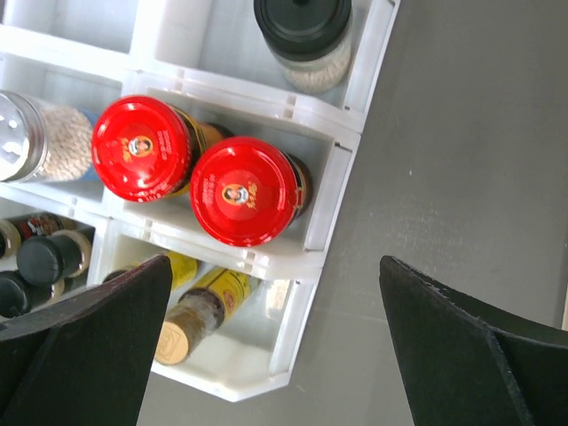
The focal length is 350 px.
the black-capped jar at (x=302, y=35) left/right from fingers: 16 mm right
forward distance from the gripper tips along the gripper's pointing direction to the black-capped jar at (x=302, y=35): 145 mm
